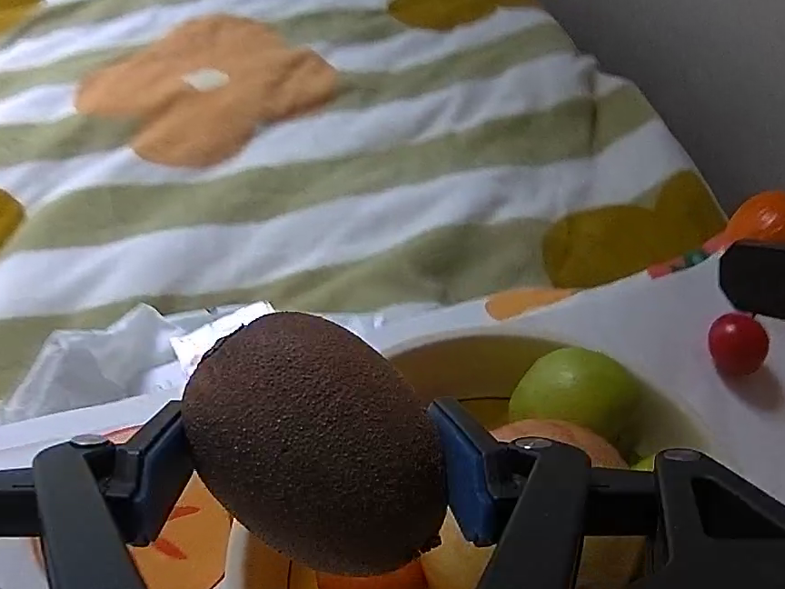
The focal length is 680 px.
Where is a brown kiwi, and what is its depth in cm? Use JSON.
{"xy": [312, 441], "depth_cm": 12.0}
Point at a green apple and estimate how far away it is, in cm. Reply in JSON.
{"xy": [574, 384], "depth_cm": 23.1}
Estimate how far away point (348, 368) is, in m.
0.129
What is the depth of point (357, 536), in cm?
11.8
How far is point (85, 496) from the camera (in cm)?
8.7
